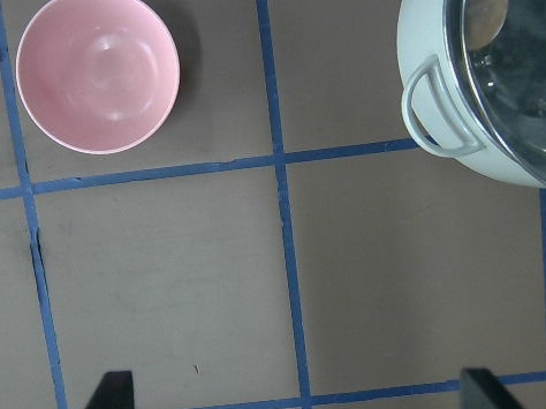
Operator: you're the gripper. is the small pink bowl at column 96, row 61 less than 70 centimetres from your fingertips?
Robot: yes
